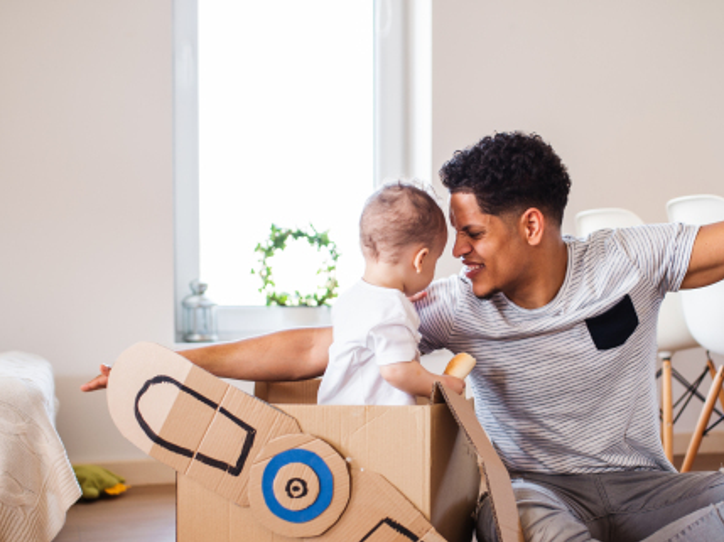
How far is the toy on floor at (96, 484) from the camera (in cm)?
255.7
